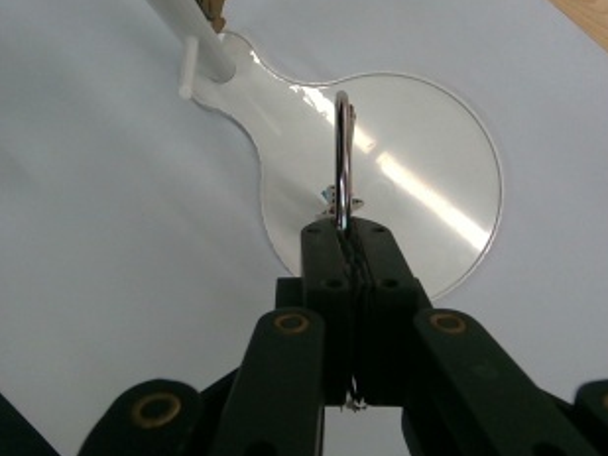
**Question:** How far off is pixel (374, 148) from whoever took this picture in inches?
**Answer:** 12.1 in

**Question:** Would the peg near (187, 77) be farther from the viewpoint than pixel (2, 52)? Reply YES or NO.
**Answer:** NO

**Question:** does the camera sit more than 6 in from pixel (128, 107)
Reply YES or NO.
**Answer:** YES

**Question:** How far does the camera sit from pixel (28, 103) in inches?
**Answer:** 13.2 in

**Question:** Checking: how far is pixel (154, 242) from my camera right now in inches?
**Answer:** 13.0 in

